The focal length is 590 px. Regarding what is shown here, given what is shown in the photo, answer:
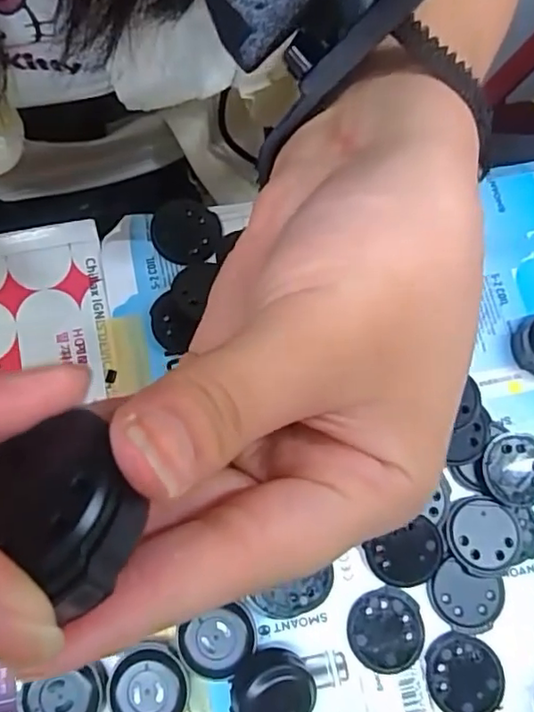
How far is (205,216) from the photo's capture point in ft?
0.876

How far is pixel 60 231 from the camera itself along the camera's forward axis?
253 mm

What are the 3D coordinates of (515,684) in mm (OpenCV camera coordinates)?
(93, 126, 230)

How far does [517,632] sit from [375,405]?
0.581 feet

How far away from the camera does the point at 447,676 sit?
0.226 m

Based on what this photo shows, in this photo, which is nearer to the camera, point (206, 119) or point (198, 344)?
point (198, 344)

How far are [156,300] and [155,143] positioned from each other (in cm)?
9.5

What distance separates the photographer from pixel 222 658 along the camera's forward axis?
0.679ft

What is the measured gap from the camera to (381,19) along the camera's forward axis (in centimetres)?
13.8

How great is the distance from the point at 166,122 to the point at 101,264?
83mm

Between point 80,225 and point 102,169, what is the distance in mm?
60

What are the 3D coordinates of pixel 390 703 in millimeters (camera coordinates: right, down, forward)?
(45, 131, 222)

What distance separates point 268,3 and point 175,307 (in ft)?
0.451

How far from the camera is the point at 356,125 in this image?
0.459 feet

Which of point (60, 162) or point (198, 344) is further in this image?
point (60, 162)

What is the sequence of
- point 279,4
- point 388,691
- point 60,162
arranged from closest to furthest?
point 279,4, point 388,691, point 60,162

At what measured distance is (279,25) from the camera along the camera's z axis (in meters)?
0.132

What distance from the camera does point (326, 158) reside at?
136mm

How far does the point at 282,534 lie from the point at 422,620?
16.2cm

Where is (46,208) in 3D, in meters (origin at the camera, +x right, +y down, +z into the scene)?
(-0.120, -0.080, 0.310)

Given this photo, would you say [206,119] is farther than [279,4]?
Yes

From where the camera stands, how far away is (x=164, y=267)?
25.9 centimetres

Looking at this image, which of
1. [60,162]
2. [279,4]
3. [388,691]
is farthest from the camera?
[60,162]
